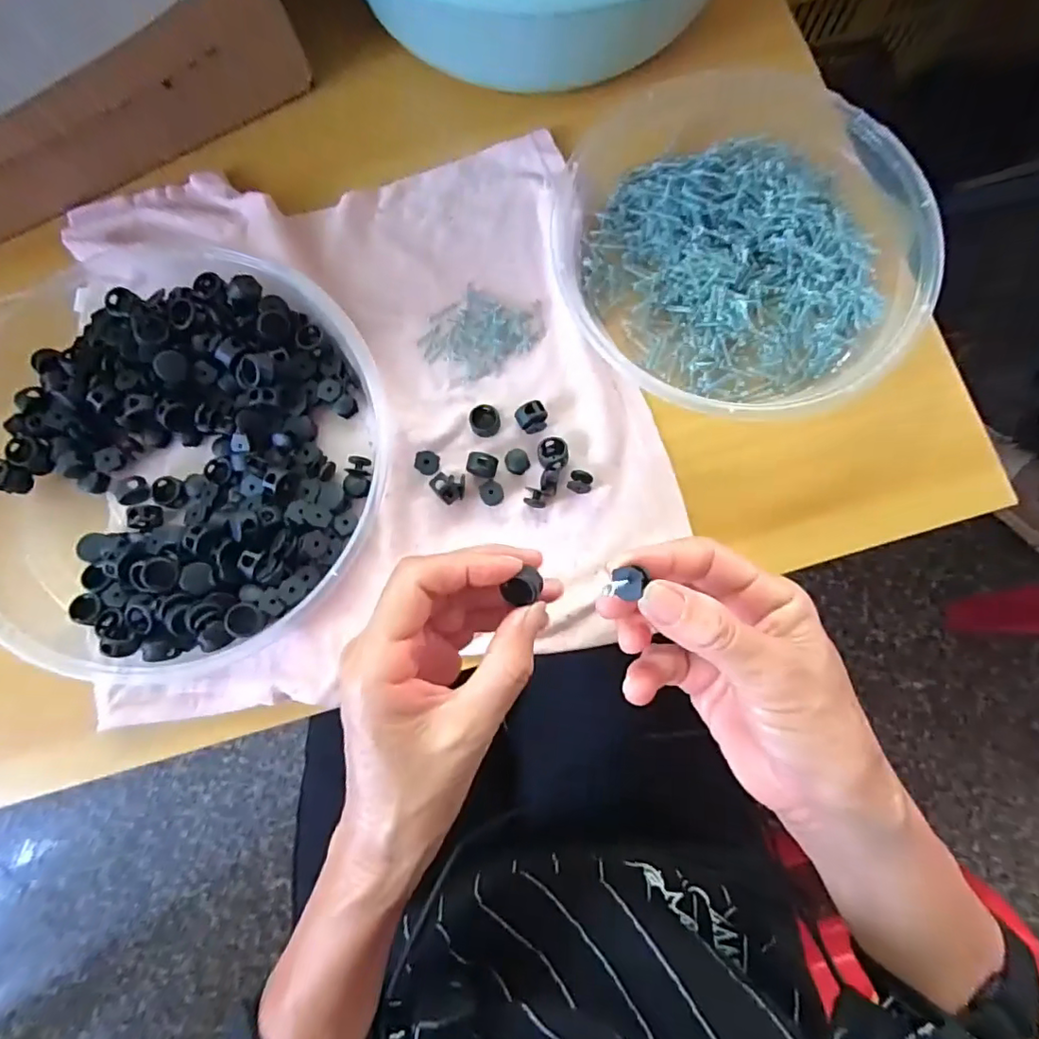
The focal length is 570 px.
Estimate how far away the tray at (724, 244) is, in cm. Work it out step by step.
Edge pixels: (551, 242), (943, 242)
Real size ≈ 22.6 cm
Apparent size = 943 - 551 = 392 px
Depth = focal length × real size / apparent size = 570 × 22.6 / 392 = 32.9 cm
